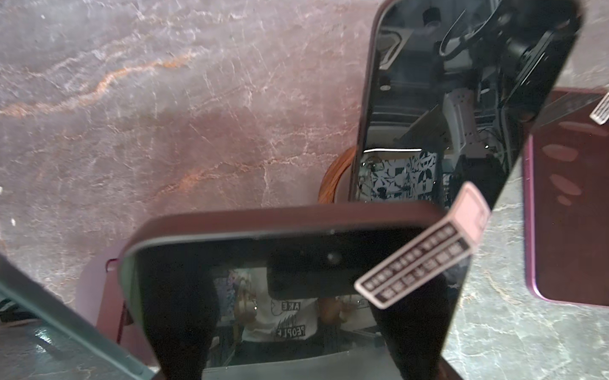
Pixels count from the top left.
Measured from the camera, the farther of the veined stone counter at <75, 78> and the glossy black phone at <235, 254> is the veined stone counter.
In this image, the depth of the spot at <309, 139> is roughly 0.231m.
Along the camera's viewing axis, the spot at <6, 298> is 0.089m out.
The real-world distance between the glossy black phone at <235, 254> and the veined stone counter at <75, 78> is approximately 0.287m.
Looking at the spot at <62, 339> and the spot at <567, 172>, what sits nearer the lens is the spot at <62, 339>.
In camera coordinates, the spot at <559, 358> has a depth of 0.194m.
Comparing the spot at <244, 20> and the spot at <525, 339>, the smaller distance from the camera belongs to the spot at <525, 339>.
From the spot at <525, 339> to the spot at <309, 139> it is 0.205m.
